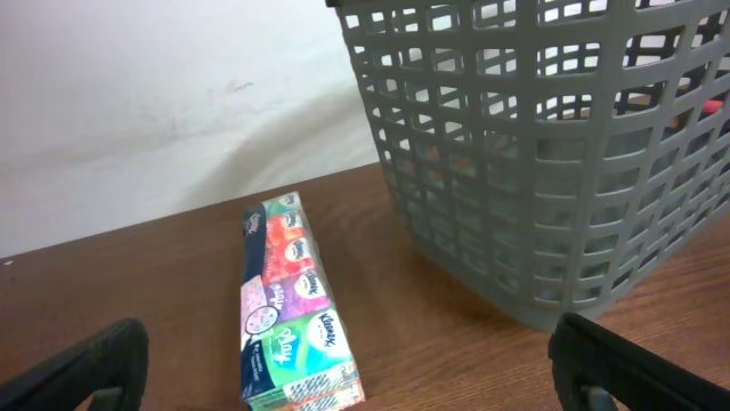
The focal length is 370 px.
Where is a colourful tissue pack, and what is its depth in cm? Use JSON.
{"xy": [288, 308], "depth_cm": 28.3}
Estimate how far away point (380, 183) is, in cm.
57.1
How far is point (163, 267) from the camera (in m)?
0.47
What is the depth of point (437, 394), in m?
0.26
